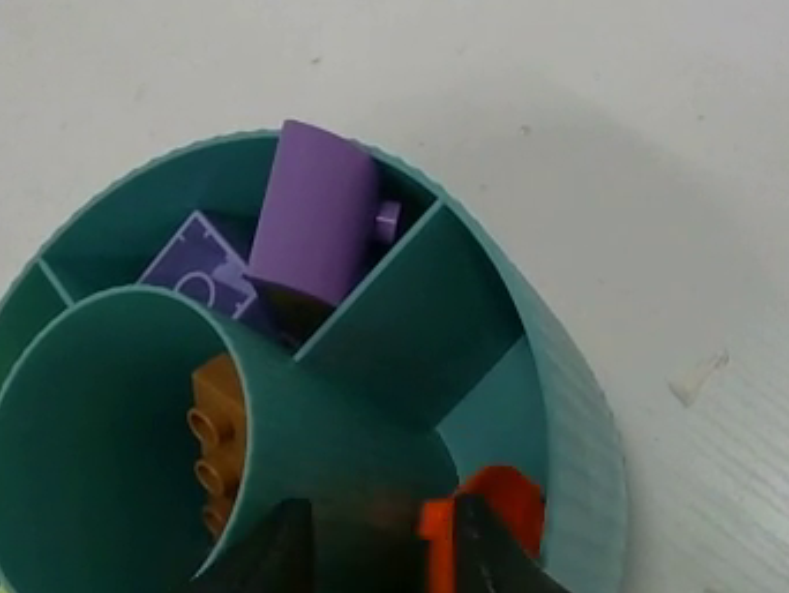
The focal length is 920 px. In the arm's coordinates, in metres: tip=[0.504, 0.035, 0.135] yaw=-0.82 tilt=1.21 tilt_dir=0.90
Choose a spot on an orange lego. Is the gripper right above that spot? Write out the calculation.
Orange lego: pixel (511, 494)
Where the gripper would land: (546, 581)
Offset right in the picture: about 0.009 m, after correcting for the viewing angle (in raw pixels, the point is left of the landing spot)
Offset up in the picture: about 0.011 m
Picture right, in the arm's axes = (cos(yaw), sin(yaw)) = (cos(-0.82), sin(-0.82)) = (0.682, -0.731)
Picture up, in the arm's axes = (-sin(yaw), cos(yaw)) = (0.731, 0.682)
Move = offset right * picture right + offset up * picture up = 0.009 * (0.682, -0.731) + 0.011 * (0.731, 0.682) = (0.014, 0.001) m
Target = tip + move = (0.504, 0.035) + (0.014, 0.001) = (0.518, 0.036) m
Distance to move = sqrt(0.014^2 + 0.001^2) = 0.014 m
Lined up (within 0.02 m)? 0.014 < 0.02, so yes
